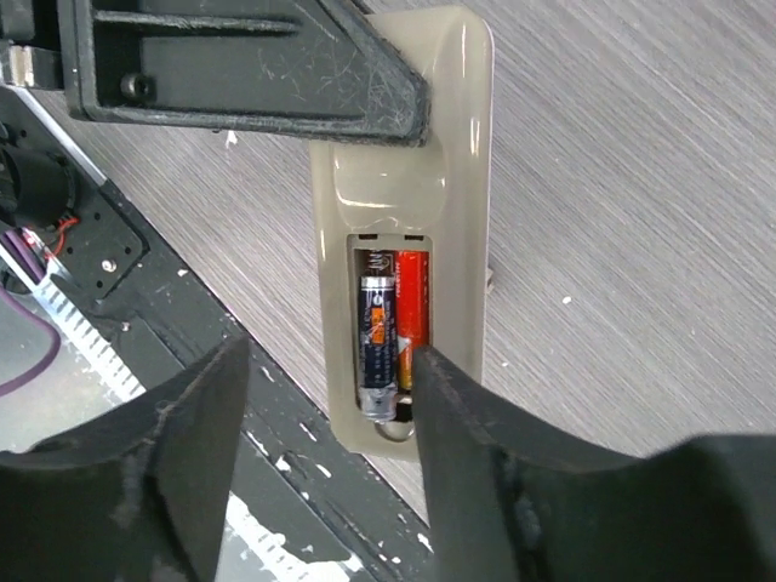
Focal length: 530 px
* **the red-orange battery seen at (x=412, y=260) side-to-side offset from the jaws (cm; positive means left):** -2.3
* **left or right from the fingertips to the dark battery seen at (x=376, y=320):** right
* **gripper approach distance the red-orange battery seen at (x=412, y=260) (cm):** 1.6
